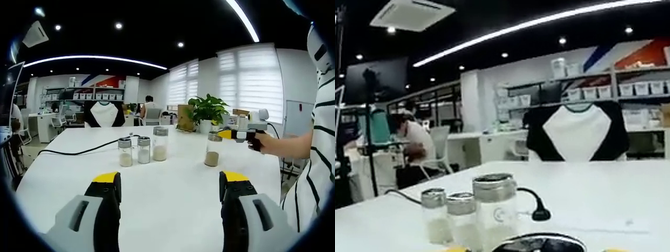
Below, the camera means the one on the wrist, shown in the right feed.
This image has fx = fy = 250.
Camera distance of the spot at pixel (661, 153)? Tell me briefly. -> Roughly 2.96 m.
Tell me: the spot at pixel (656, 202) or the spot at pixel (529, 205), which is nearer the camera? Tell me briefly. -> the spot at pixel (656, 202)
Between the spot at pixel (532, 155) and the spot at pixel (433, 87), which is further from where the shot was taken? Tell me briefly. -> The spot at pixel (433, 87).
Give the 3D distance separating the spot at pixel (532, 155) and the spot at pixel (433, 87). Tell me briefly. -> Roughly 5.10 m in a straight line.
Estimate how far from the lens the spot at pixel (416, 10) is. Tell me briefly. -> Approximately 2.87 m.
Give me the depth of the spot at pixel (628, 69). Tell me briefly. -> The depth is 4.44 m.
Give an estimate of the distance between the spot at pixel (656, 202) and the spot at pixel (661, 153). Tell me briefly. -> I'd say 3.18 m.
